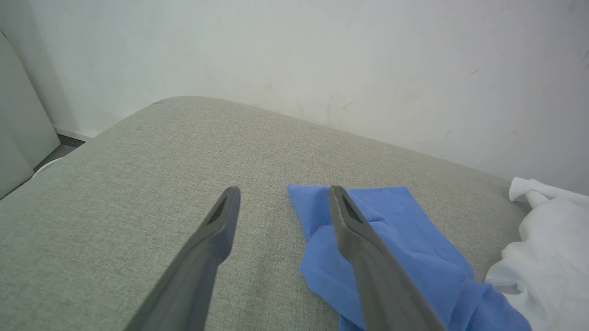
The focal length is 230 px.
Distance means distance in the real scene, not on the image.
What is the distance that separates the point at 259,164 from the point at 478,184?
0.312 metres

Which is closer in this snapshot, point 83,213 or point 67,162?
point 83,213

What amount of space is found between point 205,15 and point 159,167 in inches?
14.86

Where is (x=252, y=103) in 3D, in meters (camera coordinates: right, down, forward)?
(-0.096, -0.169, 0.533)

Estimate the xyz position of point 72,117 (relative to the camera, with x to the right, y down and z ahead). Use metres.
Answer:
(-0.692, -0.179, 0.679)

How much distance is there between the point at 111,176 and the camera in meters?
0.209

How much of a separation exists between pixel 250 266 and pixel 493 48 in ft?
1.735

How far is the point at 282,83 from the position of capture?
0.492m

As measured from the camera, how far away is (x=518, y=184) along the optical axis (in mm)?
286

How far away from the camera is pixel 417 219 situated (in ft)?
0.708

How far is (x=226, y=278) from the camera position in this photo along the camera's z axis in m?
0.152

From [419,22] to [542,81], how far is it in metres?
0.263

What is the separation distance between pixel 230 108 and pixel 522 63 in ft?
1.721

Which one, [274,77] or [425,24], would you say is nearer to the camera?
[425,24]

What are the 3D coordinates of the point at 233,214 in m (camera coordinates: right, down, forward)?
(-0.025, 0.016, 0.092)

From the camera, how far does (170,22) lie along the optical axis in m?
0.456

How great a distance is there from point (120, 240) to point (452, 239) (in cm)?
28.3

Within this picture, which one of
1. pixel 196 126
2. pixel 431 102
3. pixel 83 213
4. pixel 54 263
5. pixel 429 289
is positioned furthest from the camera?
pixel 431 102

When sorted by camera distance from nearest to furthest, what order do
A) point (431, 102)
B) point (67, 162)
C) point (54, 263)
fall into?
point (54, 263), point (67, 162), point (431, 102)

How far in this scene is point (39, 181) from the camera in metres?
0.199

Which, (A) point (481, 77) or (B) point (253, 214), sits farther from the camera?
(A) point (481, 77)

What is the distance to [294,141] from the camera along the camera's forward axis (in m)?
0.301

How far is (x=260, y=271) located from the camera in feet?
0.524
